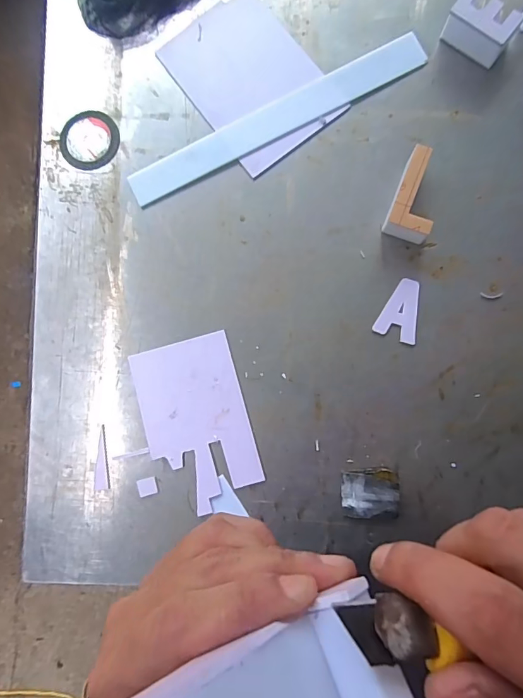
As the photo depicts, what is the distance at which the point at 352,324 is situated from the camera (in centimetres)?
58.5

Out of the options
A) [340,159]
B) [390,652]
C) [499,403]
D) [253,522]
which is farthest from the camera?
[340,159]

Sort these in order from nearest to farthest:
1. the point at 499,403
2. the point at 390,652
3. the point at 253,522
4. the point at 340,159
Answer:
the point at 390,652 < the point at 253,522 < the point at 499,403 < the point at 340,159

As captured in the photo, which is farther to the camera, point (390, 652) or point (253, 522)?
point (253, 522)

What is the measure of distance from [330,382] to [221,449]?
6.84 inches

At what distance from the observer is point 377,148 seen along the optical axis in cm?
61.2

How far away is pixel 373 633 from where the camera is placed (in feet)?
0.426

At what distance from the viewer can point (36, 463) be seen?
0.600m

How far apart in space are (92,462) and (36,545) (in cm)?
13.9

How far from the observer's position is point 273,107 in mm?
612

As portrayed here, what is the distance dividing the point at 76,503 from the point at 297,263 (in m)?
0.451

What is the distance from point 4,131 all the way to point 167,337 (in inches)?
59.22

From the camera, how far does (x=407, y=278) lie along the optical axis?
0.582 m

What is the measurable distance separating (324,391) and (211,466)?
18.4 centimetres

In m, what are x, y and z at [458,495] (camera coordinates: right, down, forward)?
(0.252, 0.188, 0.547)

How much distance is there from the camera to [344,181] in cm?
60.8

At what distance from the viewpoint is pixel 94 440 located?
1.951 ft

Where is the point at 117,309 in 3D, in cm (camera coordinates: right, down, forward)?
(-20.5, -5.6, 60.9)

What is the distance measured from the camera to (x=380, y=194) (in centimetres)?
60.3

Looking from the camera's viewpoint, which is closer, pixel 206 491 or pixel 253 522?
pixel 253 522

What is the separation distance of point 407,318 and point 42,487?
0.553 metres

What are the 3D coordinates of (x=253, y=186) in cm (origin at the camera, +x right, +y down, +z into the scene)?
(-1.1, -23.3, 61.2)

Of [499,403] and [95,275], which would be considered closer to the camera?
[499,403]
